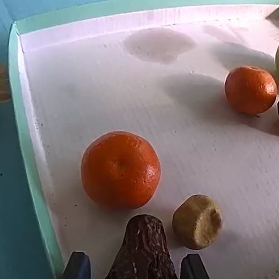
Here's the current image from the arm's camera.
Does a 1 centimetre opening suffice to grasp the small tan fruit at [198, 220] across its width? Answer: no
